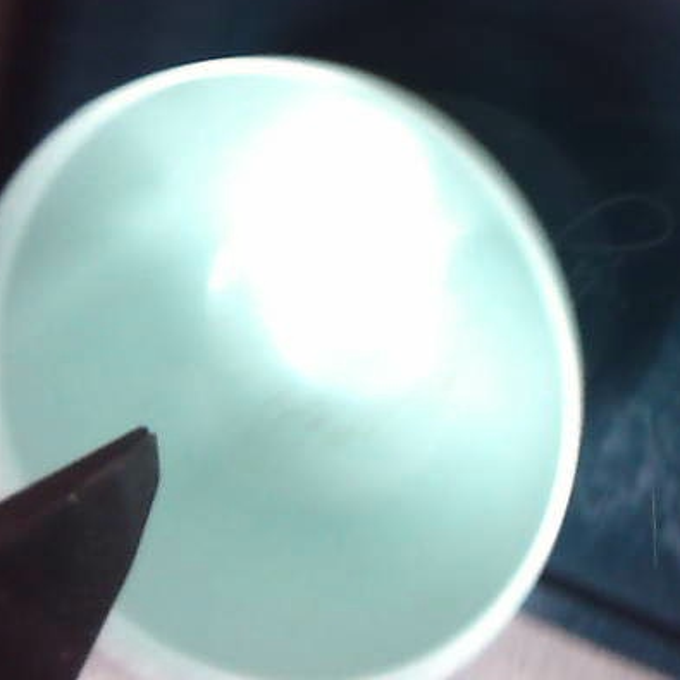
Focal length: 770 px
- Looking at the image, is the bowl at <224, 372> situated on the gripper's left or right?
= left
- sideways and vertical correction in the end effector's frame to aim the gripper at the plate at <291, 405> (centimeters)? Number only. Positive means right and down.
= (-4.1, 3.6)
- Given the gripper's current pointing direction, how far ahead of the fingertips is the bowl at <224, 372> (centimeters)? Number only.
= 7.6
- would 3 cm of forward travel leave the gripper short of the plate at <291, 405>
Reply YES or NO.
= YES
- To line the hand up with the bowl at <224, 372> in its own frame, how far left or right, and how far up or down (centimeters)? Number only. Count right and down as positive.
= (-5.8, 2.8)
